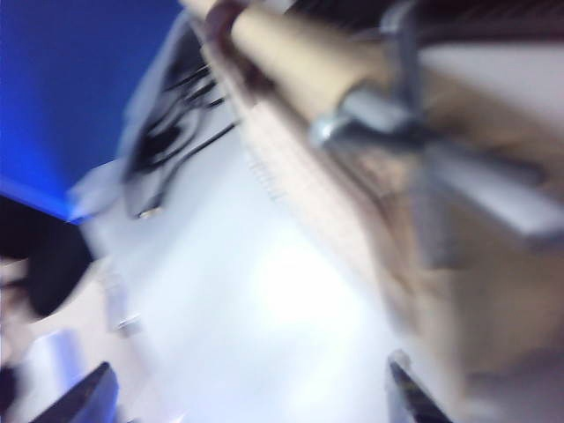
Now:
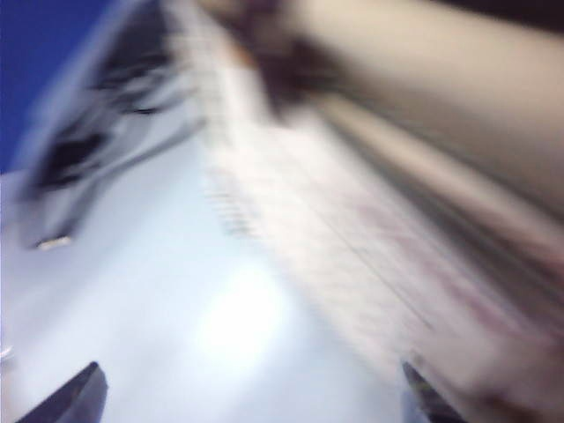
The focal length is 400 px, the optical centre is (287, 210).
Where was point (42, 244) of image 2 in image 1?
[143, 214]
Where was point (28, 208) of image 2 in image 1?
[130, 187]
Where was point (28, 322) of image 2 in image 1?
[135, 271]
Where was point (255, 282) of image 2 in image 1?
[288, 232]
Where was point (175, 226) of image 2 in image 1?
[233, 194]
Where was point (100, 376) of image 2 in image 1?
on the gripper
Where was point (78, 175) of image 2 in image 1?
[165, 160]
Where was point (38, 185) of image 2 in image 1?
[135, 169]
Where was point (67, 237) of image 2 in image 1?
[160, 207]
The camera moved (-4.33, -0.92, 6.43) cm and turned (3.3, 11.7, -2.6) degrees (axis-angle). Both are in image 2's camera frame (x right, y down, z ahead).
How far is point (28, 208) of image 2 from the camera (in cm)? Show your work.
Same point in image 1: (130, 187)
Lens distortion: small
Corrected for the turn = (130, 187) rotated by (-3.3, -11.7, 2.6) degrees = (27, 199)
Disparity in y = 199 - 208 = -9 px, too small to triangulate
Depth ≈ 41.5 cm
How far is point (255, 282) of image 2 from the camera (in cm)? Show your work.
Same point in image 1: (288, 232)
Lens distortion: small
Corrected for the turn = (288, 232) rotated by (-3.3, -11.7, 2.6) degrees = (203, 254)
Disparity in x = 203 - 255 = -52 px
Pixels from centre = 203 - 287 = -84 px
Depth = (focal length · move right - pixels from centre · move ahead) / disparity = (400 · (-4.33) - (-84) · 6.43) / (-52) = (-1732 - (-540.12)) / (-52) = -1191.88 / (-52) = 22.9 cm
